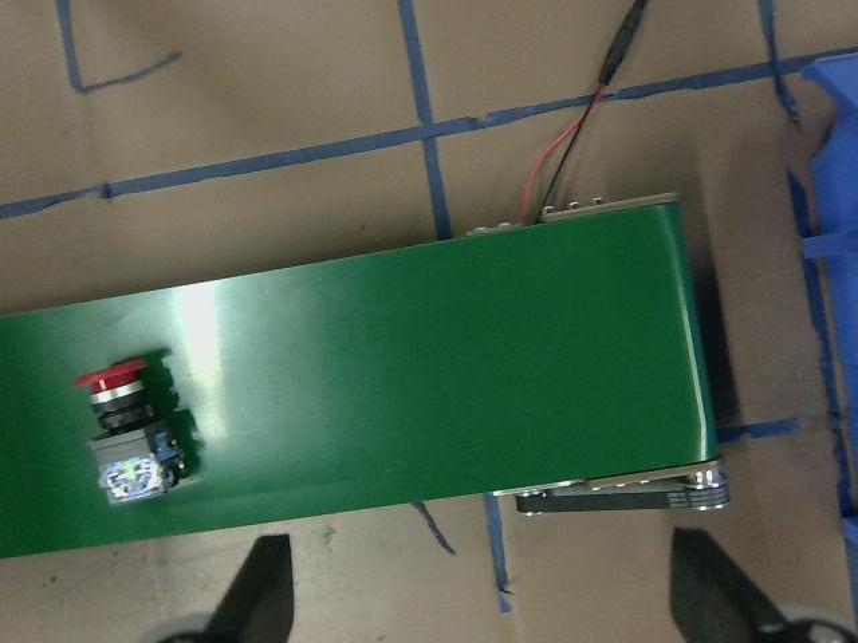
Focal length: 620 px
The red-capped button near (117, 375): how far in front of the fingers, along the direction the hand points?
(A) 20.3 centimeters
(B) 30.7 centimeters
A
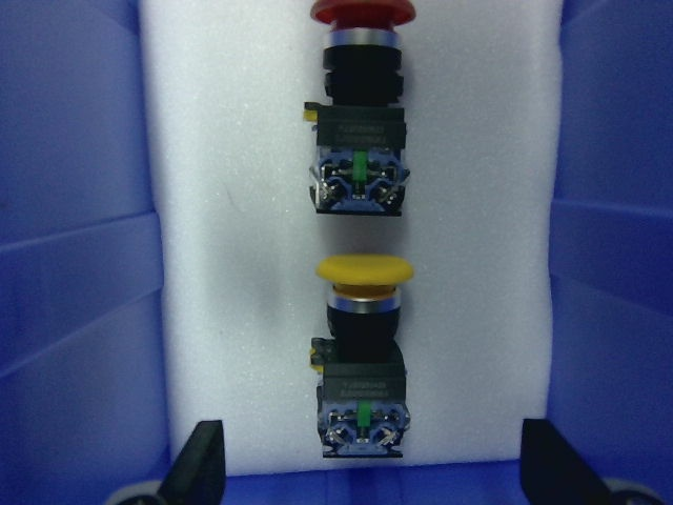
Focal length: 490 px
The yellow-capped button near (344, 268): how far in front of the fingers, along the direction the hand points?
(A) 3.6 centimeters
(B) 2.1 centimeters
A
